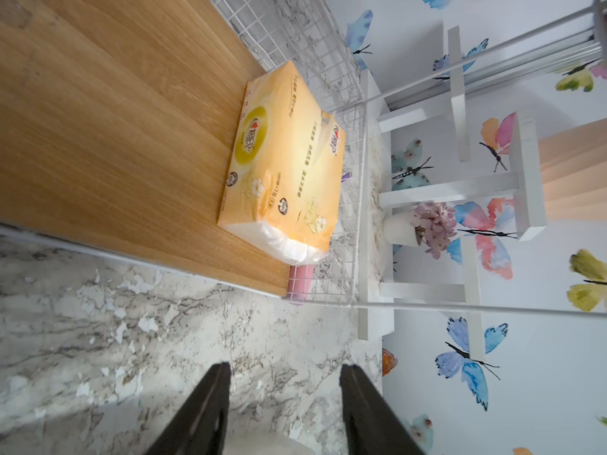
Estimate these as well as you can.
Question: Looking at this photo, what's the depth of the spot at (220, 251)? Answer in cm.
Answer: 18.2 centimetres.

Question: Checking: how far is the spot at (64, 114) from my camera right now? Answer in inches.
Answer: 4.4 inches.

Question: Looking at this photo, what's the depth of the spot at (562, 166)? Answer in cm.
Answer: 36.2 centimetres.

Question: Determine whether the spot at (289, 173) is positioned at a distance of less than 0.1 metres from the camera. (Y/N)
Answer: N.

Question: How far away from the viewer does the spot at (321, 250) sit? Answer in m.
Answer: 0.212 metres.

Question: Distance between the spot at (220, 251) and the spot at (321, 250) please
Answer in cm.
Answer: 8.1 centimetres.

